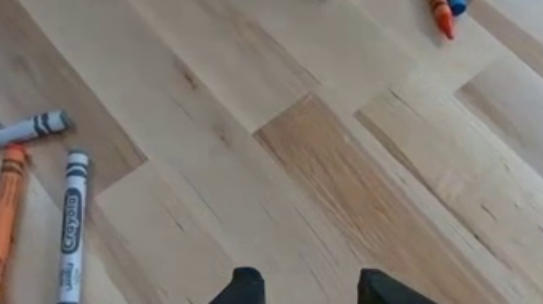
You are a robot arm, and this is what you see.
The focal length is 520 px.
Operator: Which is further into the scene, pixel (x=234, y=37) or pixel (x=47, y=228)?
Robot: Pixel (x=234, y=37).
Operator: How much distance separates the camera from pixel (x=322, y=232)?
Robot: Approximately 222mm.
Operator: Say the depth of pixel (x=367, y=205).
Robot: Approximately 228mm.
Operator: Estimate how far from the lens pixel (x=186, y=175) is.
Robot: Approximately 232mm.
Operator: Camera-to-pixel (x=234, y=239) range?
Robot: Approximately 219mm.
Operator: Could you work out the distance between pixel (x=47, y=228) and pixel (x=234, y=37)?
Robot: Approximately 129mm.
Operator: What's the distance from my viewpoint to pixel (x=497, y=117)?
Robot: Approximately 252mm.
